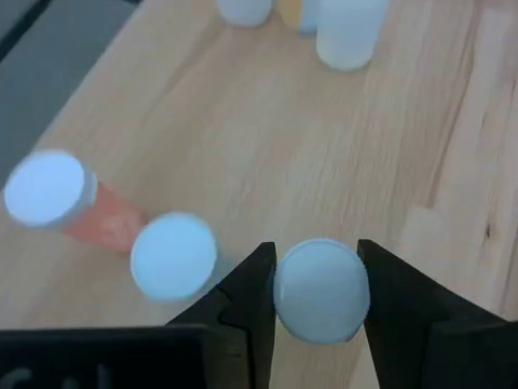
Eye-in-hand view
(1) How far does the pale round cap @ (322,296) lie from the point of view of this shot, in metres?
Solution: 0.087m
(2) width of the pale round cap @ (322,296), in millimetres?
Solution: 24mm
